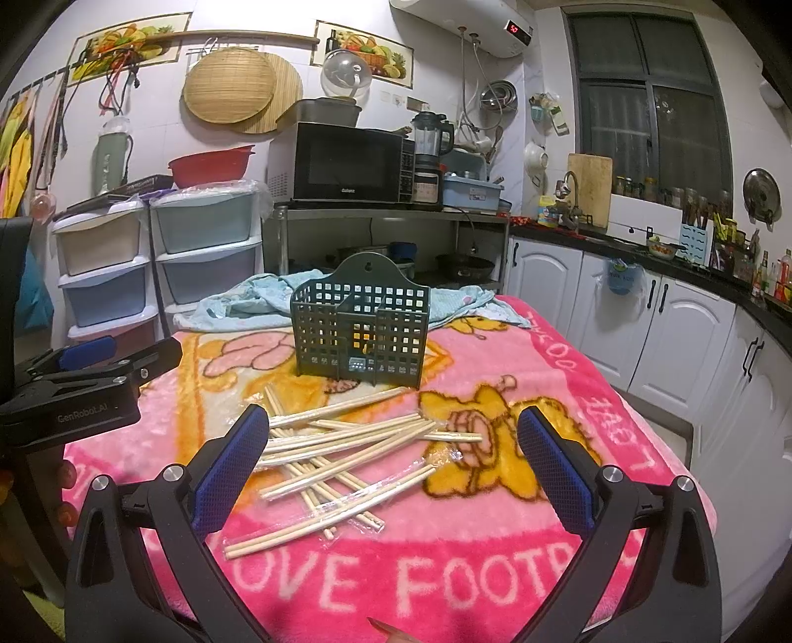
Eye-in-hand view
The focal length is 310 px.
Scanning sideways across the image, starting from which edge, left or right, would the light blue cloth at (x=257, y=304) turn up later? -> right
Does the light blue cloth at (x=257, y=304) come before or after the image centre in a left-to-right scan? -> before
